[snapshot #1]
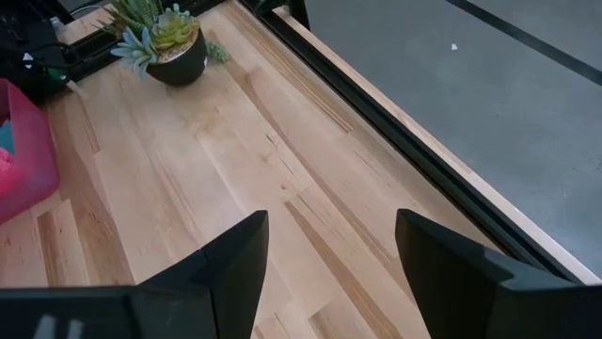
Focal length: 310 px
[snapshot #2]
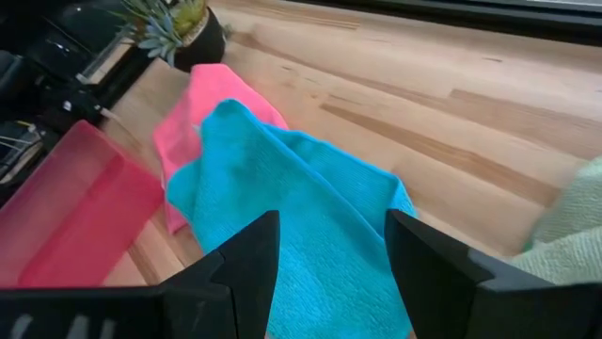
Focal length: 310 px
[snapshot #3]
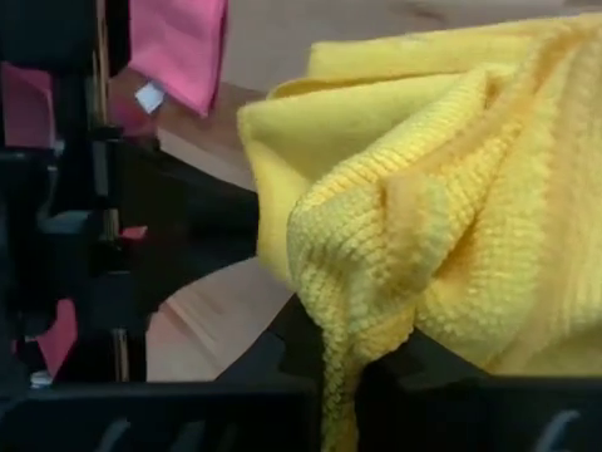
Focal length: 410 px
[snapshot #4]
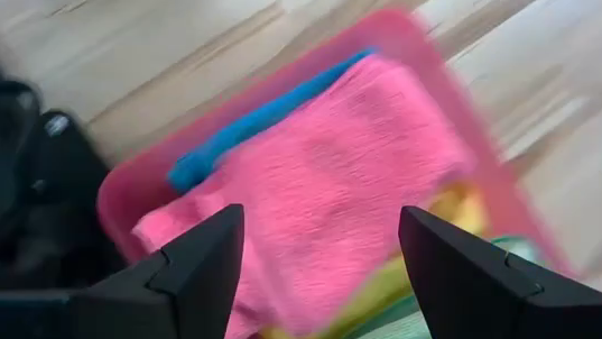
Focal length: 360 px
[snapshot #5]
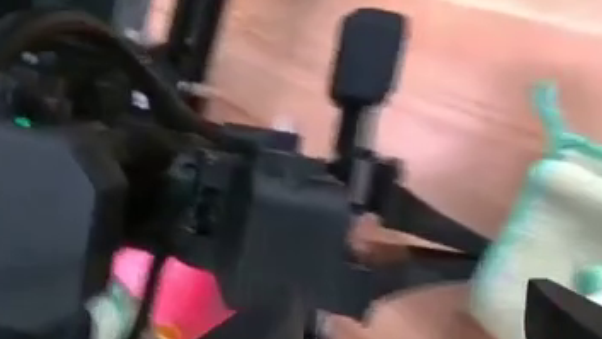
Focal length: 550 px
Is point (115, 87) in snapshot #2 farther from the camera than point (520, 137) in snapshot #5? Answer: yes
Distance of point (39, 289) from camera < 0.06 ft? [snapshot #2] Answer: no
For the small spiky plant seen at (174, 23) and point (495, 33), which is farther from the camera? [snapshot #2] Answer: small spiky plant seen at (174, 23)
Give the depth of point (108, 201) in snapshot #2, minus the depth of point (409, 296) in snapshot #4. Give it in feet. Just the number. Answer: 0.4
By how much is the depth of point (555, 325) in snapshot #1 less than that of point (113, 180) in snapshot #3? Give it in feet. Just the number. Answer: 0.3
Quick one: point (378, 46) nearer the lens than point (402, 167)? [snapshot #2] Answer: no
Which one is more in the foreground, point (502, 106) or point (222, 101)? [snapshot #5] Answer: point (502, 106)
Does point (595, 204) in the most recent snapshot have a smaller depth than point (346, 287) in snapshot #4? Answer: no
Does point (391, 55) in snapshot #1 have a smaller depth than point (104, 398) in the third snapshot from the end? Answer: no
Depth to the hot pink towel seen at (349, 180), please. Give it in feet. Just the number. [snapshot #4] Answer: 0.6
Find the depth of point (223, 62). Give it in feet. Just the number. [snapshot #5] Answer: 1.8
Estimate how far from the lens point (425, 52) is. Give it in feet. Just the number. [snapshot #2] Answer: 1.0
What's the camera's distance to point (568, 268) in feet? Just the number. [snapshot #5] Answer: 0.7
